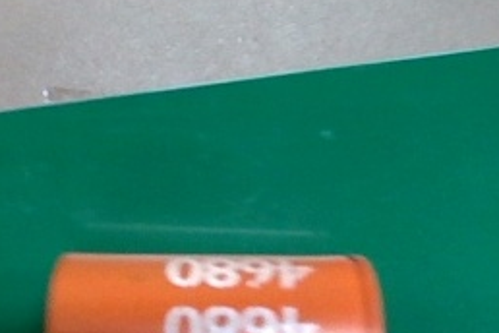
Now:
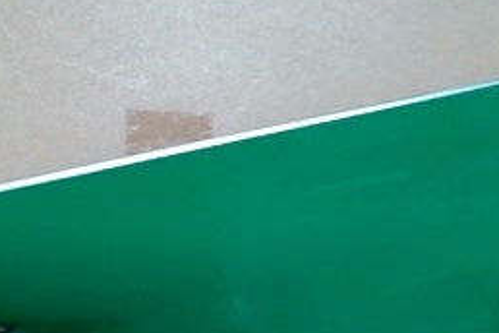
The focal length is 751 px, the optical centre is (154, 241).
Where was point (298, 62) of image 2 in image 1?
[203, 55]
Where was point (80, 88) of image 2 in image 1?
[6, 64]
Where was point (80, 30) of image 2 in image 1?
[10, 12]
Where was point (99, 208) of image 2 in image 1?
out of view
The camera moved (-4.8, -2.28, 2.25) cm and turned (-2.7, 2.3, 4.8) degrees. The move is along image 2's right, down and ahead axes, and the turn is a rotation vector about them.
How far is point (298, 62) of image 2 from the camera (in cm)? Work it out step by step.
In image 1: (203, 55)
Lens distortion: small
Without the rotation = (203, 55) rotated by (2.7, -2.3, -4.8) degrees = (156, 15)
Disparity in x = 156 - 298 = -142 px
Pixels from centre = 156 - 154 = 2 px
Depth = (focal length * move right - pixels from centre * move ahead) / disparity = (751 * (-4.8) - 2 * 2.25) / (-142) = (-3604.8 - 4.5) / (-142) = -3609.3 / (-142) = 25.4 cm
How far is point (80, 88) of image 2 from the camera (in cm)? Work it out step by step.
In image 1: (6, 64)
Lens distortion: small
Without the rotation = (6, 64) rotated by (2.7, -2.3, -4.8) degrees = (-44, 39)
Disparity in x = -44 - 80 = -124 px
Pixels from centre = -44 - 154 = -198 px
Depth = (focal length * move right - pixels from centre * move ahead) / disparity = (751 * (-4.8) - (-198) * 2.25) / (-124) = (-3604.8 - (-445.5)) / (-124) = -3159.3 / (-124) = 25.5 cm
